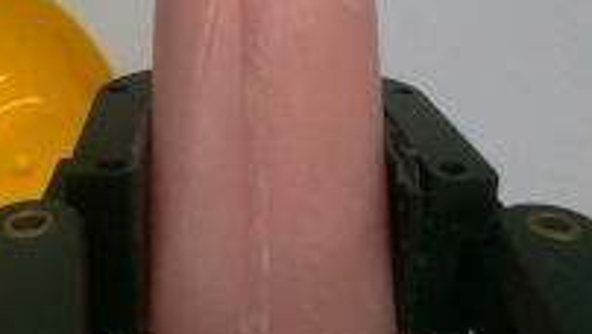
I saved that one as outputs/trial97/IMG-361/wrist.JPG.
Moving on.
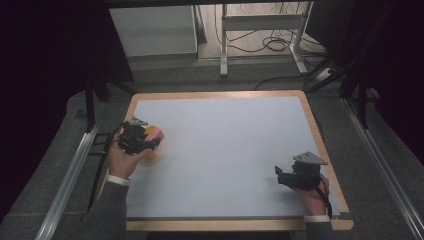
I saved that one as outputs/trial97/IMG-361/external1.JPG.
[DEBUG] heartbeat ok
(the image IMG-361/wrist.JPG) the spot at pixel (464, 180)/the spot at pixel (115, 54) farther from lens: The spot at pixel (115, 54)
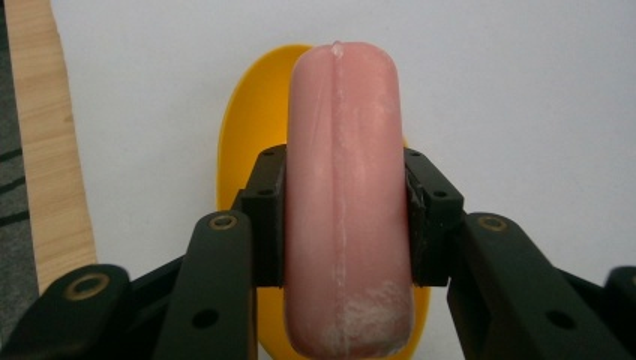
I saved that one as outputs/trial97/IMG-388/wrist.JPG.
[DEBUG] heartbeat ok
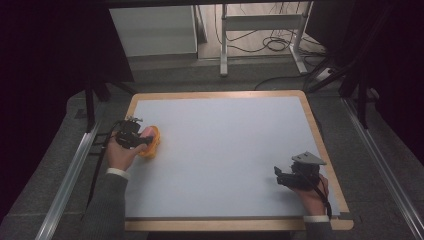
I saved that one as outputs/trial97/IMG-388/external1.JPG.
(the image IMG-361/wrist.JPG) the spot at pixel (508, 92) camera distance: 0.240 meters
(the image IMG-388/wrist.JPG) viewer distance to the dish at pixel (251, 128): 0.134 meters
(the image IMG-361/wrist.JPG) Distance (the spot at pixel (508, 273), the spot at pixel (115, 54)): 0.182 meters
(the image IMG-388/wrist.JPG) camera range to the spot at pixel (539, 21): 0.211 meters
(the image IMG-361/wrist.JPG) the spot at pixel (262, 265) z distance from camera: 0.078 meters
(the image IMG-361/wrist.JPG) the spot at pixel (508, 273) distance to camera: 0.076 meters
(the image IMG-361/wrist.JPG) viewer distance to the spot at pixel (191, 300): 0.078 meters
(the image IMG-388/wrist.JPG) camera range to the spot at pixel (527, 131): 0.187 meters
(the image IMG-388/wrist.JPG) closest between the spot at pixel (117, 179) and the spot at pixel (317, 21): The spot at pixel (117, 179)
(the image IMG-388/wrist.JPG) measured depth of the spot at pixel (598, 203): 0.175 meters
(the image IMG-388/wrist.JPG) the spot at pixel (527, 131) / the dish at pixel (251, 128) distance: 0.158 meters
